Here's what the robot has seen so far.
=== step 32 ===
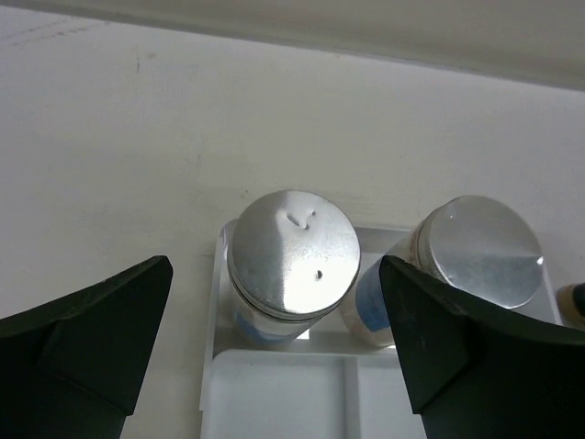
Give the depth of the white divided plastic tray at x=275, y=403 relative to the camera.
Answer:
Roughly 25.9 centimeters.
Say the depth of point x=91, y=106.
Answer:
Depth: 35.1 centimeters.
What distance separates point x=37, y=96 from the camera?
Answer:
Point x=37, y=96 sits about 34.7 centimeters away.
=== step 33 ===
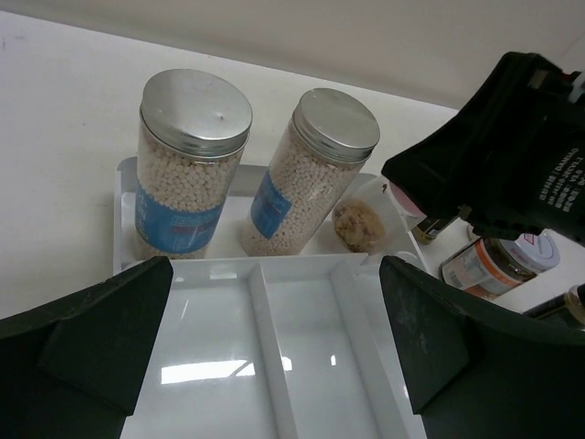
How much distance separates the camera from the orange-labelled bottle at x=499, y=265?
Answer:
Close to 33.8 centimeters.
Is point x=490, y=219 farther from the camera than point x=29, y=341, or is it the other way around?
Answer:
Point x=490, y=219, I'd say.
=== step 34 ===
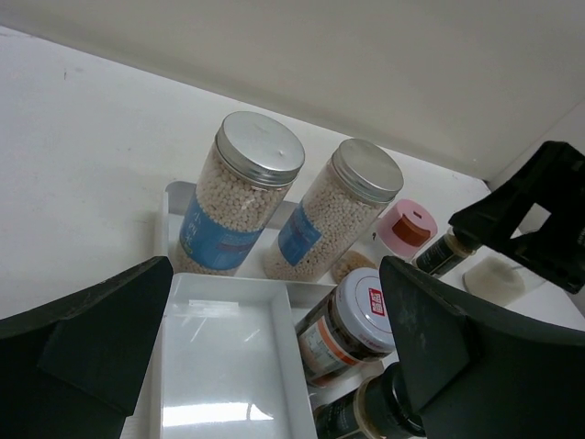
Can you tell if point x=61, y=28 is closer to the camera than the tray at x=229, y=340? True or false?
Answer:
False
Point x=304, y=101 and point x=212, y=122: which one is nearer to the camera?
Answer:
Point x=212, y=122 is in front.
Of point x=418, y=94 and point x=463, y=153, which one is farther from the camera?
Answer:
Point x=463, y=153 is more distant.
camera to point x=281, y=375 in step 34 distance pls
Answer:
It's 28.7 centimeters away.
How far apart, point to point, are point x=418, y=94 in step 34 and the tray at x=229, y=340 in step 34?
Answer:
~54.7 centimeters
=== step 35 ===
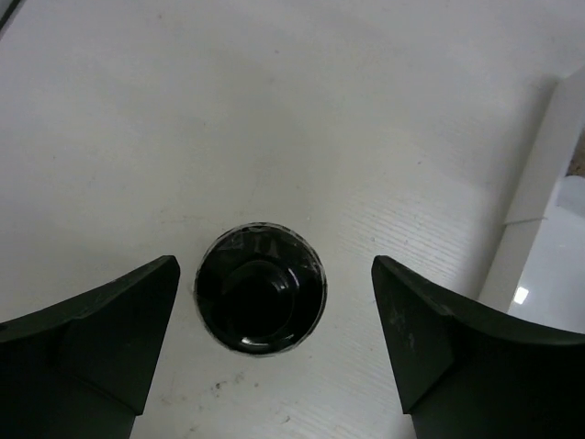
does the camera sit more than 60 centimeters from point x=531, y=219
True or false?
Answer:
False
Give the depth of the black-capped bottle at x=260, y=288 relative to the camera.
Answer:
Its depth is about 13.7 centimeters.
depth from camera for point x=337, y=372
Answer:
Approximately 25.1 centimeters.
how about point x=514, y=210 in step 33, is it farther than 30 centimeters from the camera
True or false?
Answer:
False
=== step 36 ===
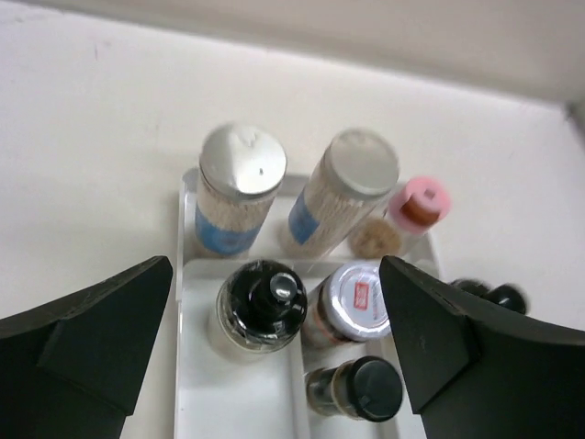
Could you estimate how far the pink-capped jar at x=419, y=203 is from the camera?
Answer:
32.2 centimeters.
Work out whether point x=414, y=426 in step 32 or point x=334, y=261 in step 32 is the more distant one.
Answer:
Point x=414, y=426 in step 32, by depth.
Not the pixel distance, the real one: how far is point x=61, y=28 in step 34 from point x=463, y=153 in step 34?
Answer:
74.9 centimeters
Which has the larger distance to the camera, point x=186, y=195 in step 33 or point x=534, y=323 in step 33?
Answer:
Point x=186, y=195 in step 33 sits farther back.
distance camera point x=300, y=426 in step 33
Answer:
Maybe 25.0 centimeters.
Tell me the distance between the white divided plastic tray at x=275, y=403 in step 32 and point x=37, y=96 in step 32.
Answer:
Around 36.2 centimeters.
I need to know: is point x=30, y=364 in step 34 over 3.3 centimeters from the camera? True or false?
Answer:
True
